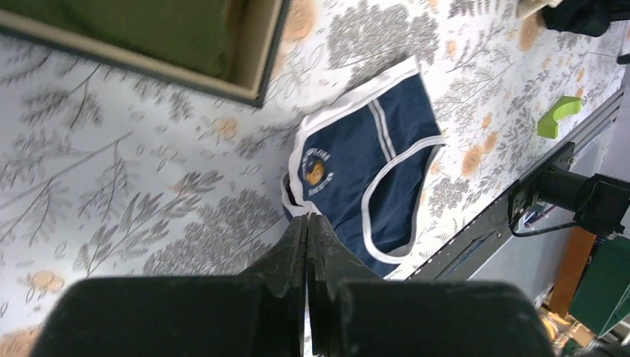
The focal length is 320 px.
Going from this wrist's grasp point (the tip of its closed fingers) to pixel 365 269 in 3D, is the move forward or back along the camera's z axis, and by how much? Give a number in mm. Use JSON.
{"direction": "back", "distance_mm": 70}

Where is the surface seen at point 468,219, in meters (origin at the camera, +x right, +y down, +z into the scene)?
(0.226, 0.055, 0.474)

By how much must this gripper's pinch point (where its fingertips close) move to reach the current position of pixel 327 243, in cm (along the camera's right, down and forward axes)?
(0.6, 0.1, -4.6)

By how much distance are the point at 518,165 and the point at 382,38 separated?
0.371 metres

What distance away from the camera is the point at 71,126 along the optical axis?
6.84 inches

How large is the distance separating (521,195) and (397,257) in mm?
307

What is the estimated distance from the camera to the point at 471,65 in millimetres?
350

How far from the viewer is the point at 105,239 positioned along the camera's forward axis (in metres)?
0.204

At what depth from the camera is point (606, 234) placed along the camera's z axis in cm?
47.4

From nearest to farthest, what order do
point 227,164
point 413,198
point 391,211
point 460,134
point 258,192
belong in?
point 227,164
point 258,192
point 391,211
point 413,198
point 460,134

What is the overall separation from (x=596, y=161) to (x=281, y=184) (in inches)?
31.95

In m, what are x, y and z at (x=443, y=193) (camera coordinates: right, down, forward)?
(0.163, 0.014, 0.410)

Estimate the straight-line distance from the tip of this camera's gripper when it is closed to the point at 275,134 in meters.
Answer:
0.115

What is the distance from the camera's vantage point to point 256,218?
0.263 m

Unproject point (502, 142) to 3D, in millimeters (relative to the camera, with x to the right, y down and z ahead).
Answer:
(266, -56, 453)

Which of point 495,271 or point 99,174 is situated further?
point 495,271

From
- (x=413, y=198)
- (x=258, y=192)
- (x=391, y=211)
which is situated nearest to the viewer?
(x=258, y=192)

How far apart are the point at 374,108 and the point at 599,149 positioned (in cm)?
70.5

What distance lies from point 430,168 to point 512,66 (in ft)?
0.567

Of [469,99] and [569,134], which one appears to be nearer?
[469,99]

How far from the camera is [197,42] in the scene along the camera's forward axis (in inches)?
5.50

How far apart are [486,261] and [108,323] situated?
0.634 meters

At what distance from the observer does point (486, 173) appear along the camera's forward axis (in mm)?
458

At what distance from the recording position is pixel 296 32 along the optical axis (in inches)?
8.90

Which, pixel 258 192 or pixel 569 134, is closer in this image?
pixel 258 192

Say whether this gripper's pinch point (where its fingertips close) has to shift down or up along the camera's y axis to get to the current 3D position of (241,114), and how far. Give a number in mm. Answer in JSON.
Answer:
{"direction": "up", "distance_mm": 66}

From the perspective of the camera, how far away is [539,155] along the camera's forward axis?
21.31 inches
